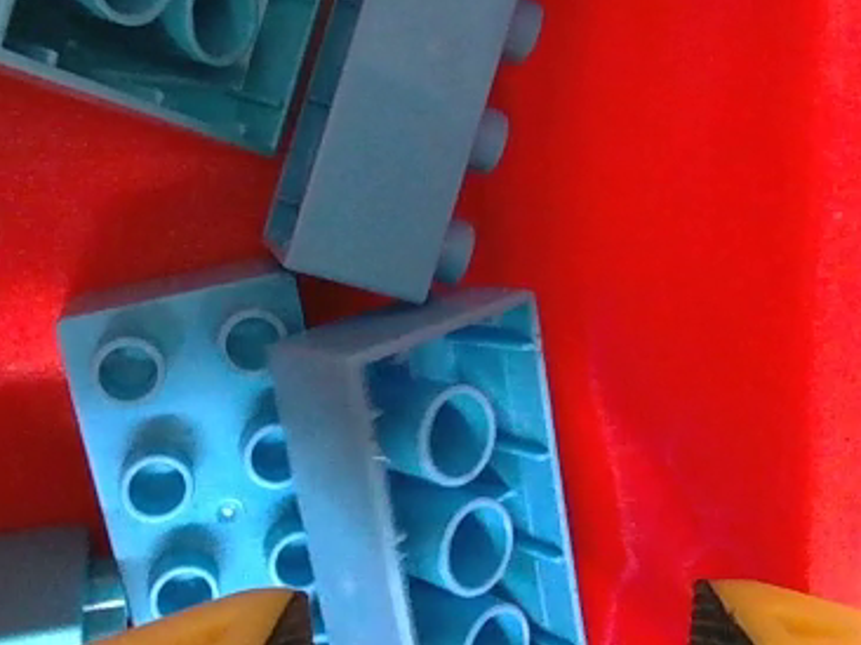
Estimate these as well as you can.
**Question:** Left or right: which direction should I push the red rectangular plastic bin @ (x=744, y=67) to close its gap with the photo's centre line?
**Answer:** left

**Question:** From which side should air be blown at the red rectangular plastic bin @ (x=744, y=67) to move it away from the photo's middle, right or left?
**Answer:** left

